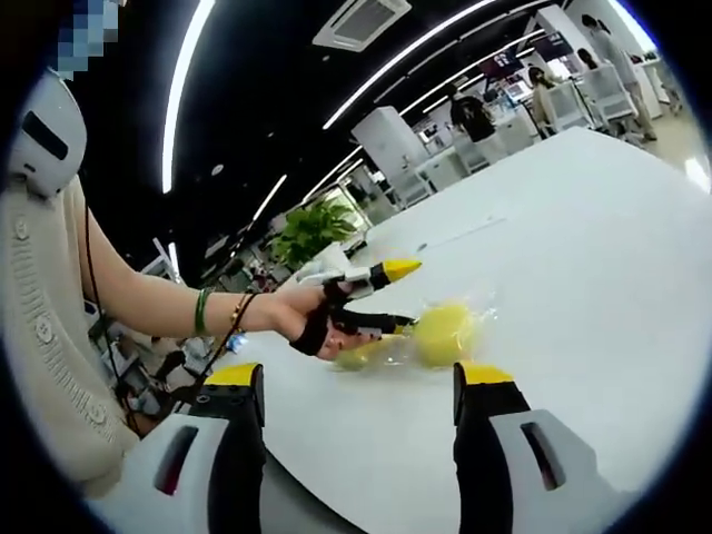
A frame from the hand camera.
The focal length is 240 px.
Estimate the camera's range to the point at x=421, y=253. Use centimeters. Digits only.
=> 61.3
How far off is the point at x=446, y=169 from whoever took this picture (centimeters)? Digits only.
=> 284.4
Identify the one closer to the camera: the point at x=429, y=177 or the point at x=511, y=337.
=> point at x=511, y=337
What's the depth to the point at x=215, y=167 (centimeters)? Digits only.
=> 298.5
